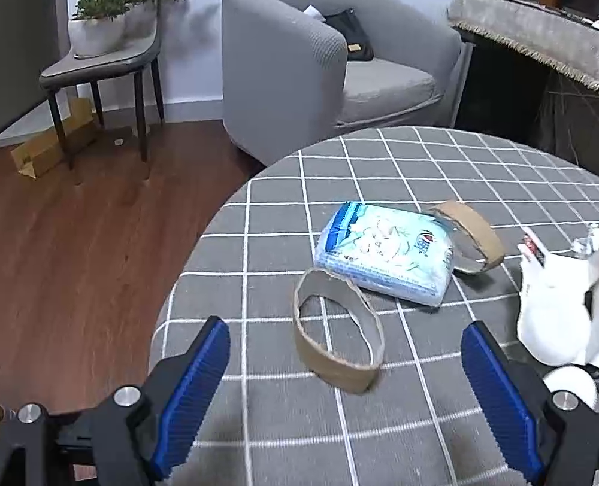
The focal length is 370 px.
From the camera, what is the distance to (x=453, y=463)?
0.412ft

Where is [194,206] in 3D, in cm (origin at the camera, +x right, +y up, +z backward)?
(-32.5, 10.9, -110.5)

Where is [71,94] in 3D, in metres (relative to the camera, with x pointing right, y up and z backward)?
(-1.117, 0.684, -1.414)

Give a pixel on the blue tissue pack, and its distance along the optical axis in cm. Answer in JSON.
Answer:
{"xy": [385, 252], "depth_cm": 19.4}

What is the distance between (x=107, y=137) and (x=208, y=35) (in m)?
0.634

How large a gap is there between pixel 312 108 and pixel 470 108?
3.084 feet

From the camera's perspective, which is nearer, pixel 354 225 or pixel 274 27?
pixel 354 225

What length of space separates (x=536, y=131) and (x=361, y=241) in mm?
1759

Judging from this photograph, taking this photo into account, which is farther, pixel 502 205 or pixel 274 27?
pixel 274 27

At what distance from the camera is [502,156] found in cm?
33.5

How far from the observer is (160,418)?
7.5 cm

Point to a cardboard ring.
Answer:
(336, 339)

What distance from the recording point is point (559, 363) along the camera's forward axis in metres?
0.138

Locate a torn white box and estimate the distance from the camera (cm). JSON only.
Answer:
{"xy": [580, 303], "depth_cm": 15.5}

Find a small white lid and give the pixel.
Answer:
[574,384]

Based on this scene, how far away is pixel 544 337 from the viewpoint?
0.465ft

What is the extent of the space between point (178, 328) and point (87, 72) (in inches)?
45.06

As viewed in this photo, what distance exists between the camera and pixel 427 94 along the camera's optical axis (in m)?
1.099

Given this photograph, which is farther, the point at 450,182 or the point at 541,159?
the point at 541,159

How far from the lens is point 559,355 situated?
0.136 m

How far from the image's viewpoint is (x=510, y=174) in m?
0.309
